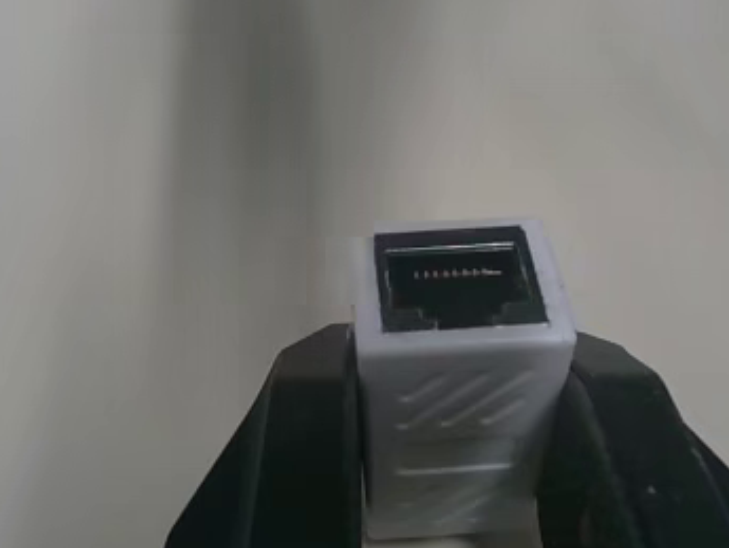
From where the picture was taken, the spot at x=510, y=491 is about 0.090 meters away.
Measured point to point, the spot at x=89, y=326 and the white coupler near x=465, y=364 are 0.056 meters apart.
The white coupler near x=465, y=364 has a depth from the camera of 0.078 meters.
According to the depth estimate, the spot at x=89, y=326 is 0.111 meters from the camera.
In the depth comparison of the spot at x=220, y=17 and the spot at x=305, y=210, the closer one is the spot at x=305, y=210.
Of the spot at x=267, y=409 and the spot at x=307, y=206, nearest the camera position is the spot at x=267, y=409.
